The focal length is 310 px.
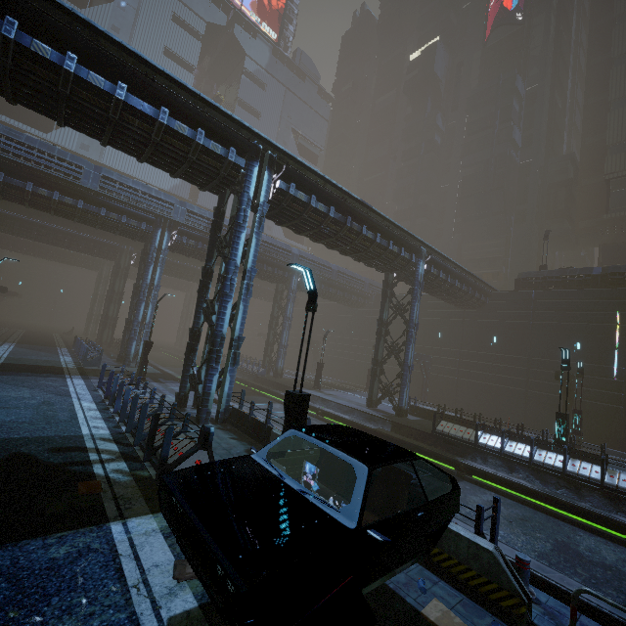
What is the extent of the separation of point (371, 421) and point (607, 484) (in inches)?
449

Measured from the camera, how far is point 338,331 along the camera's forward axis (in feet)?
149

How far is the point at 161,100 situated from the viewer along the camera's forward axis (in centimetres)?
1105

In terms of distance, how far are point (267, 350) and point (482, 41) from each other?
209ft

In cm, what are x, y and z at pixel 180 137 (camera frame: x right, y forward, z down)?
(-501, 1184, -664)

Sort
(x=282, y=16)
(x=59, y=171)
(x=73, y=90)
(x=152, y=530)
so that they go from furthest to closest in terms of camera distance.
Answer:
(x=282, y=16) → (x=59, y=171) → (x=73, y=90) → (x=152, y=530)

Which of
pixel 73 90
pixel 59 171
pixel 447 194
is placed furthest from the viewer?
pixel 447 194

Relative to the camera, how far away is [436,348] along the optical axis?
111ft

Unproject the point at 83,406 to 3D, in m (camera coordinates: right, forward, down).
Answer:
(-9.02, 12.30, 3.67)

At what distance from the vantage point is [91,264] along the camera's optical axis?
46.8m

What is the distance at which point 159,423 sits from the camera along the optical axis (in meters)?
9.82

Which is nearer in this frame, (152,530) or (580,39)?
(152,530)

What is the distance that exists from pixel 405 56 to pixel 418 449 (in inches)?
3249

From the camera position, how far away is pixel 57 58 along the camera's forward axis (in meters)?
9.27

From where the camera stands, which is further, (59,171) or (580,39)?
(580,39)

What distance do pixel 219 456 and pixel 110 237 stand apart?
1317 inches

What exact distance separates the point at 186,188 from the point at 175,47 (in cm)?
2167

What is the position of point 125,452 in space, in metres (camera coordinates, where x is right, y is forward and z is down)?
(-5.21, 8.71, 3.88)

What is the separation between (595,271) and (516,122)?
32.6 metres

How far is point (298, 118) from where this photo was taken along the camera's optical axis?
214 feet

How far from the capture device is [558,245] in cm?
4597

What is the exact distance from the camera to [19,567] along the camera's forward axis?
4375 mm

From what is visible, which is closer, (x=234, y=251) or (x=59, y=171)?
(x=234, y=251)
